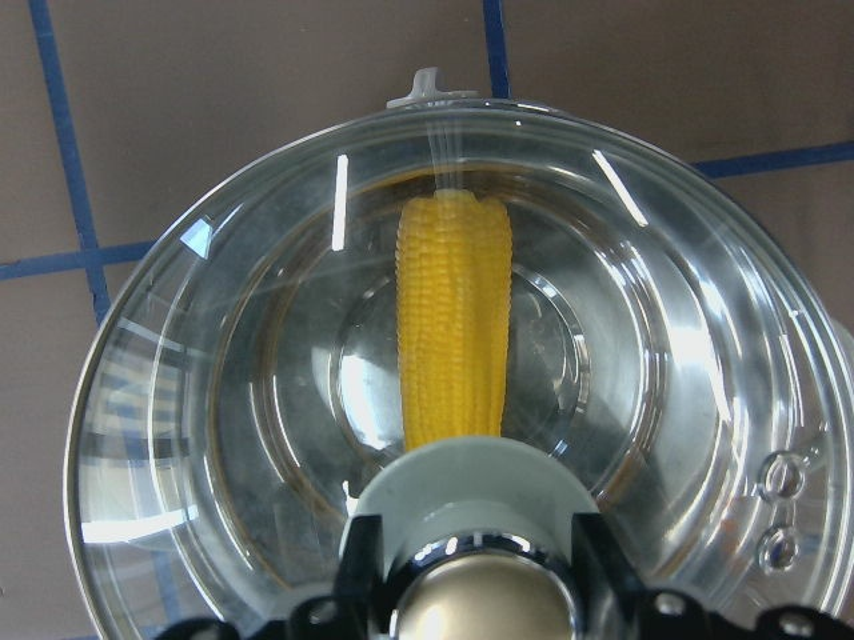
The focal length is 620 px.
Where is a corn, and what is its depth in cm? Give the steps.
Pixel: (455, 240)
Endpoints: (398, 320), (507, 320)
Apparent span = 507 - 398 = 109 px
Physical span ≈ 4.8 cm
Distance = focal length × physical span / apparent span = 620 × 4.8 / 109 = 27.3 cm
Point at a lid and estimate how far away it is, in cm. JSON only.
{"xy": [677, 372], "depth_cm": 27.0}
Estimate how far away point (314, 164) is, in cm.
20.5
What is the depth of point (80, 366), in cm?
36.0
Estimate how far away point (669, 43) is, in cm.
33.4
